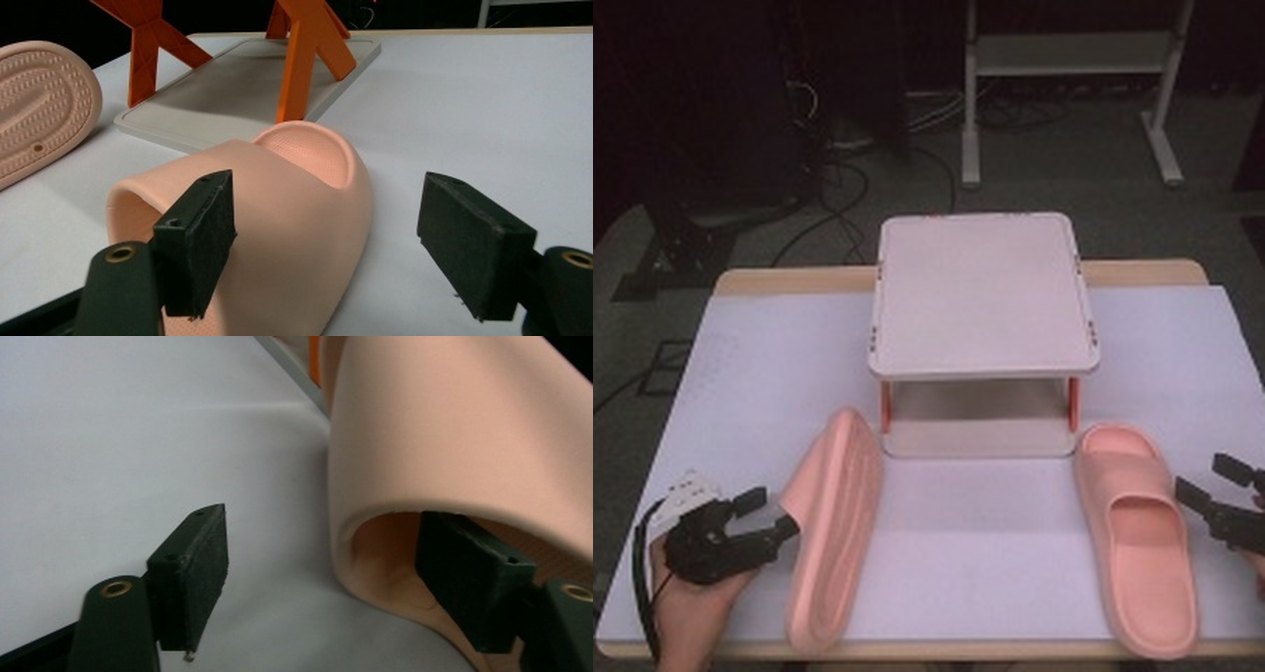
Q: Work out how far the spot at pixel (270, 592) is from the camera's viewpoint. Answer in a sentence.
A: The distance between the lens and the spot at pixel (270, 592) is 12.5 cm.
Q: Compared with the spot at pixel (372, 561), is the spot at pixel (484, 598) closer to the camera?
A: Yes.
Q: The spot at pixel (56, 400): how much farther than the spot at pixel (387, 611)? Answer in a sentence.
A: In this image, the spot at pixel (56, 400) is behind the spot at pixel (387, 611) by roughly 2.7 cm.
Q: distance the spot at pixel (56, 400) and the spot at pixel (387, 611)
Answer in a sentence.
A: The 3D distance between the spot at pixel (56, 400) and the spot at pixel (387, 611) comes to 19.8 cm.
Q: Depth check: which is nearer the camera, the spot at pixel (226, 405) or the spot at pixel (290, 622)? Answer in a sentence.
A: Of the spot at pixel (226, 405) and the spot at pixel (290, 622), the one in front from the camera's view is the spot at pixel (290, 622).
